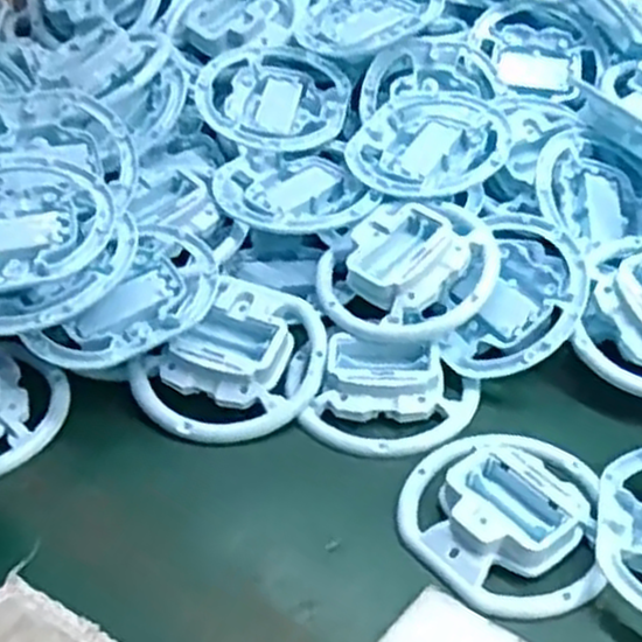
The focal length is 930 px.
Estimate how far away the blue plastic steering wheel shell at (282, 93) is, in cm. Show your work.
Opposite edges: (193, 98), (351, 98)
Real size ≈ 10.8 cm
Size in pixels = 351 - 193 = 158 px
Depth = focal length × real size / size in pixels = 930 × 10.8 / 158 = 63.6 cm
